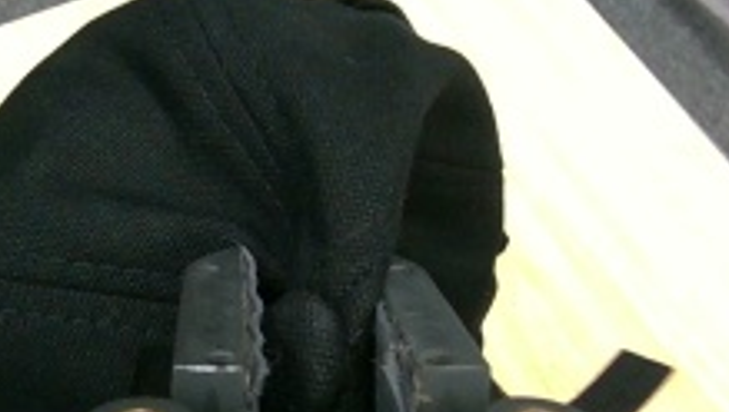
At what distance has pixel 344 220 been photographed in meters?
0.10

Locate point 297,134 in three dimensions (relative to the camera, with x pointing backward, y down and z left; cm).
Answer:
(-11.0, -1.1, 1.0)

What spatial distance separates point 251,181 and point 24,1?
1290 mm

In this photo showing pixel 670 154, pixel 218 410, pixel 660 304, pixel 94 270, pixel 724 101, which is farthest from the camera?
pixel 724 101

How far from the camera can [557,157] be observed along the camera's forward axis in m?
0.49

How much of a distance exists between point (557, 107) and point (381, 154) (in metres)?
0.43

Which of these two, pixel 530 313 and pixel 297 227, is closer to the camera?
pixel 297 227

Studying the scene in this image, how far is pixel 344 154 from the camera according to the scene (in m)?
0.10

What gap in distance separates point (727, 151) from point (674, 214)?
980 mm

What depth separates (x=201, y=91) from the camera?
4.76 inches

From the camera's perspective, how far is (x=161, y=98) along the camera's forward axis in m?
0.12

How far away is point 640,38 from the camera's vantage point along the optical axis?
4.811 ft

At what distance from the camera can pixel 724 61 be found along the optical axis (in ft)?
4.82

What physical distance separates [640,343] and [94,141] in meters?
0.39

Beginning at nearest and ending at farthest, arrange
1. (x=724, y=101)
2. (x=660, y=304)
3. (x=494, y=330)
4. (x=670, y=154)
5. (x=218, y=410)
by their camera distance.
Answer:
(x=218, y=410) → (x=494, y=330) → (x=660, y=304) → (x=670, y=154) → (x=724, y=101)

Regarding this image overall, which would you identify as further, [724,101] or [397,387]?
[724,101]

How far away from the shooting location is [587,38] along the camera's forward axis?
551 mm

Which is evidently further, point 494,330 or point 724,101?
point 724,101

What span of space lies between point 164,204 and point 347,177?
32 mm

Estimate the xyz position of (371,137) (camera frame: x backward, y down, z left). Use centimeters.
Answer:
(-10.8, -1.0, 0.0)

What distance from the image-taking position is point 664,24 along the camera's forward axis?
58.67 inches

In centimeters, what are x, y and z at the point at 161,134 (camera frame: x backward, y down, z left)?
(-12.1, -1.2, 3.5)
